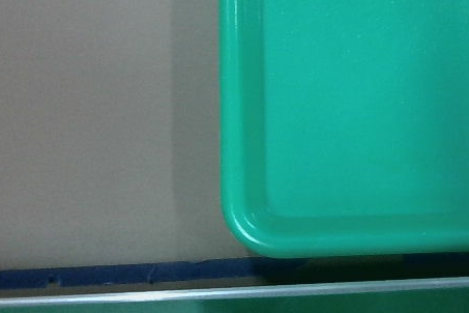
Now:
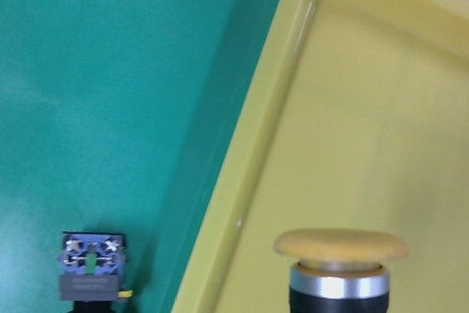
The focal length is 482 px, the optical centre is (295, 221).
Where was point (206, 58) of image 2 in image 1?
out of view
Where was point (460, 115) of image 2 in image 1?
out of view
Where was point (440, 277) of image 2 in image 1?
out of view
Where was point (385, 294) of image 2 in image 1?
out of view
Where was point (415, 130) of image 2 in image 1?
out of view
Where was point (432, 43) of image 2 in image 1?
out of view
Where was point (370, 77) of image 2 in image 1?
out of view
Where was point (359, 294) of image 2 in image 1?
out of view
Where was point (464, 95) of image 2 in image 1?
out of view
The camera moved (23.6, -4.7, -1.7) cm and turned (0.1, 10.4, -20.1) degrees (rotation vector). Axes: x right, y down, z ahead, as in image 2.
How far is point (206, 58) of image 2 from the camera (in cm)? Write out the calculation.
Same point in image 1: out of view, so can't triangulate
Depth by eye ≈ 31.9 cm
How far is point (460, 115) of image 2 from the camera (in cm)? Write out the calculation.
Same point in image 1: out of view, so can't triangulate
Depth by eye ≈ 35.9 cm
